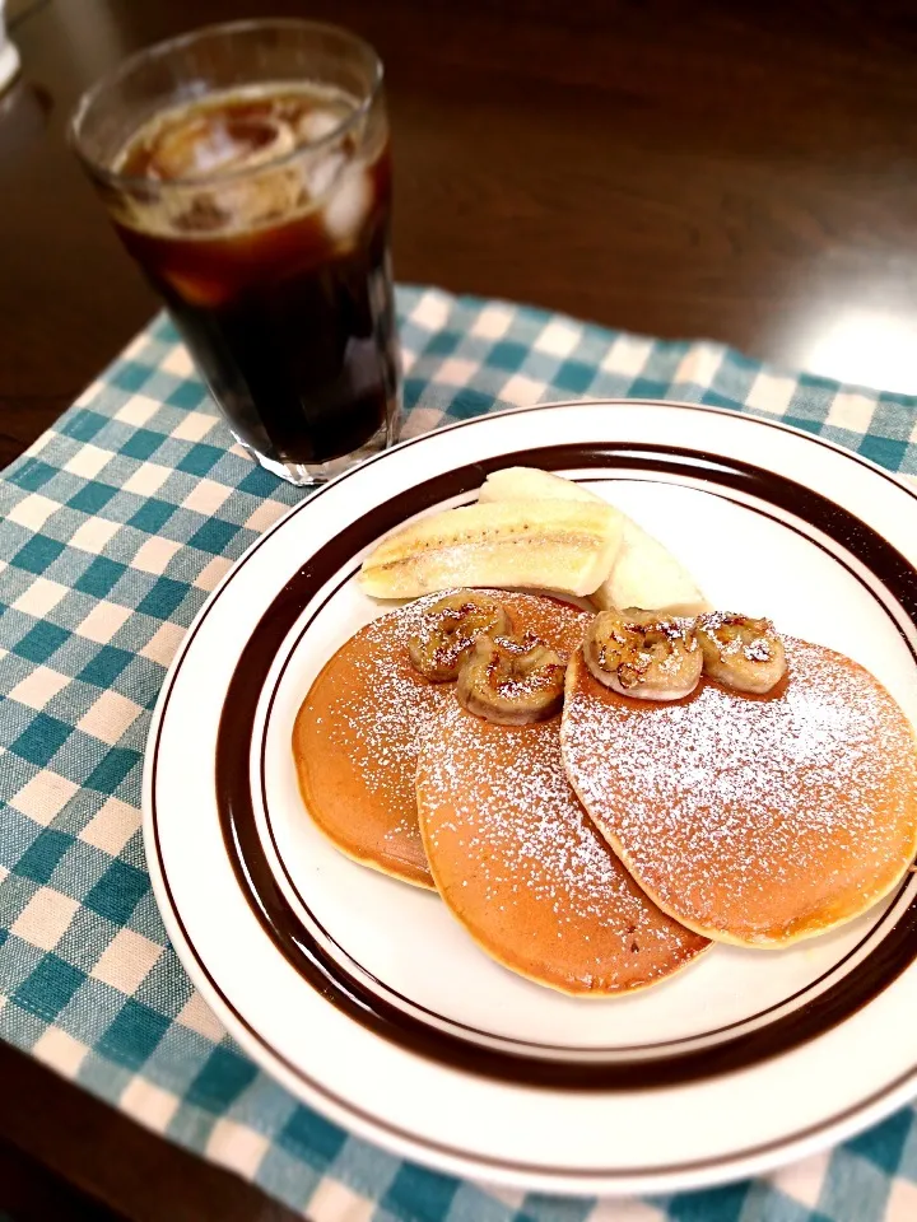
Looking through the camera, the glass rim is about 40.7cm away.
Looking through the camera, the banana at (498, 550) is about 39.5cm away.
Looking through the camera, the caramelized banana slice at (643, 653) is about 33.4cm away.
